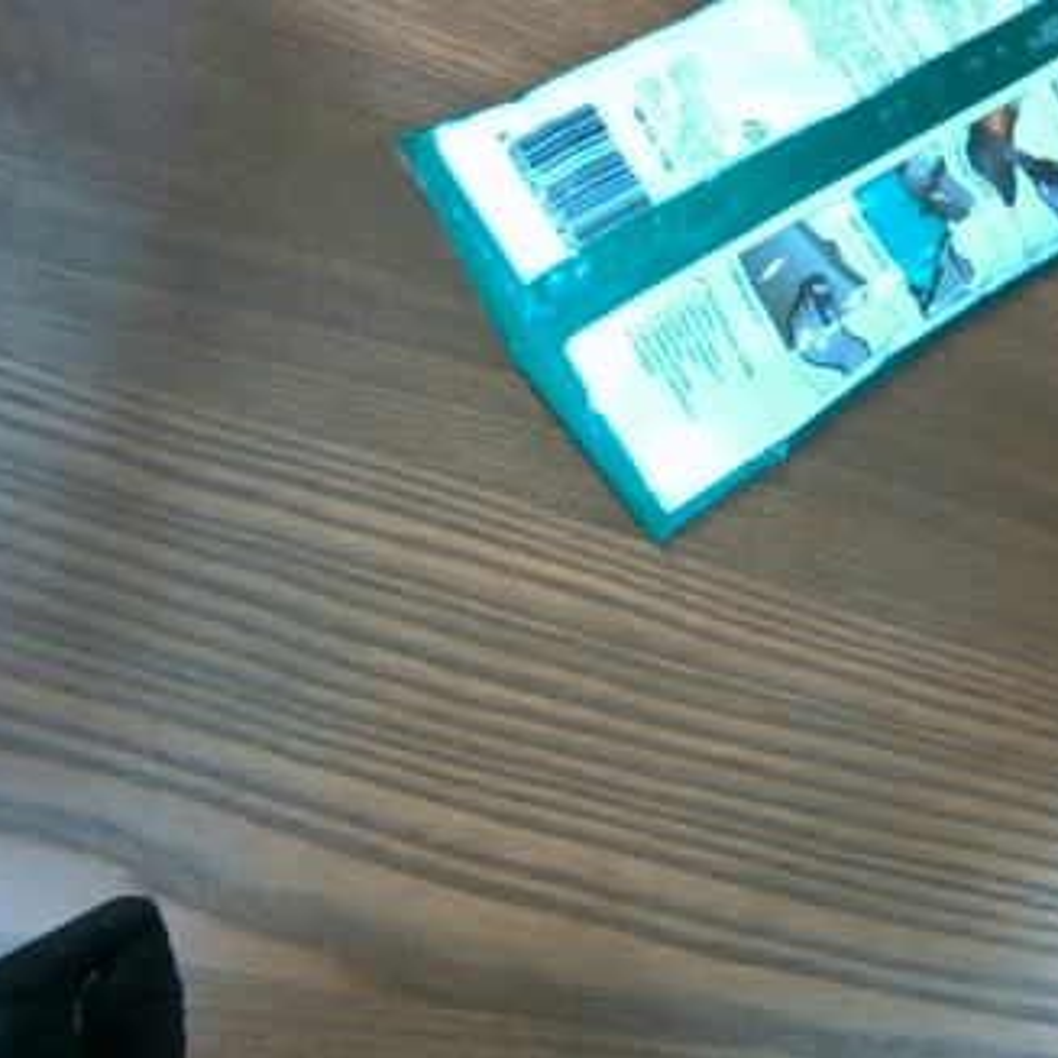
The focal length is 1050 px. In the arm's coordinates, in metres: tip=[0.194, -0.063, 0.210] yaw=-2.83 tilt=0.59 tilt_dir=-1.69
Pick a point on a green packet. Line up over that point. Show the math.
Green packet: pixel (755, 198)
Where the gripper would land: (479, 750)
Gap right in the image ≈ 0.079 m
Gap up in the image ≈ 0.171 m
Image right, in the arm's axes = (cos(yaw), sin(yaw)) = (cos(-2.83), sin(-2.83)) = (-0.952, -0.307)
Image up, in the arm's axes = (-sin(yaw), cos(yaw)) = (0.307, -0.952)
Move = gap right × image right + gap up × image up = 0.079 × (-0.952, -0.307) + 0.171 × (0.307, -0.952) = (-0.023, -0.187) m
Target = tip + move = (0.194, -0.063) + (-0.023, -0.187) = (0.171, -0.250) m
Length of the move = √((-0.023)² + (-0.187)²) = 0.188 m
Lined up before the move (within 0.02 m)? 0.188 ≥ 0.02, so no
